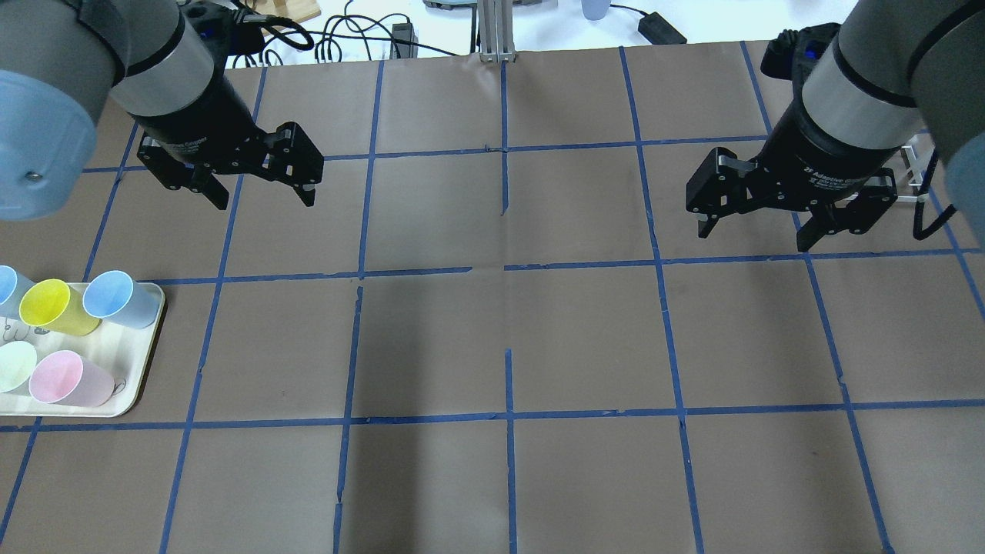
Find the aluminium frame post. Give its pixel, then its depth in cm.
(495, 17), 97.0 cm
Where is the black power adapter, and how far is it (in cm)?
(404, 43), 118.6 cm
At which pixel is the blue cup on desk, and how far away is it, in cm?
(592, 9), 118.8 cm
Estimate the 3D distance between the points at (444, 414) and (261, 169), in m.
0.45
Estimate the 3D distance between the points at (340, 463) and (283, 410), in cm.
12.2
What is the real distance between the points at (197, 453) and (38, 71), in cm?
67.6
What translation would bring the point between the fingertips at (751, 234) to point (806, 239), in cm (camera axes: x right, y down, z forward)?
4.1, 0.7, -2.0
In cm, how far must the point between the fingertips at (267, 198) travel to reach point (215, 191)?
4.8
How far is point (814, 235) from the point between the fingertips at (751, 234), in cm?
5.3
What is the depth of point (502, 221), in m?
0.92
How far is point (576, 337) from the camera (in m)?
0.83
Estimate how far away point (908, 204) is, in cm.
89.7
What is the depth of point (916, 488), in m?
0.72
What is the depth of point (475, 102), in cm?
103.5
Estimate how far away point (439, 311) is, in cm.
86.0
